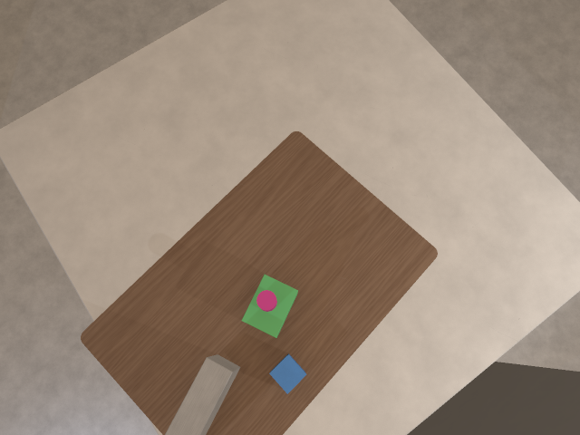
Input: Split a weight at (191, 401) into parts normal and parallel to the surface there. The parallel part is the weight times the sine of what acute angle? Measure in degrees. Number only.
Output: 0
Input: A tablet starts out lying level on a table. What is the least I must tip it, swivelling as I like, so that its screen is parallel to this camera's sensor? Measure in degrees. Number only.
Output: 16
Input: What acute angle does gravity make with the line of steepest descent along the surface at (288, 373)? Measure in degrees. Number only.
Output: 90
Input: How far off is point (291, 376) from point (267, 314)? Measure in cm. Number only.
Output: 8.8
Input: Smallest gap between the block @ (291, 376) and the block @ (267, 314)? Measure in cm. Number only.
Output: 2.7
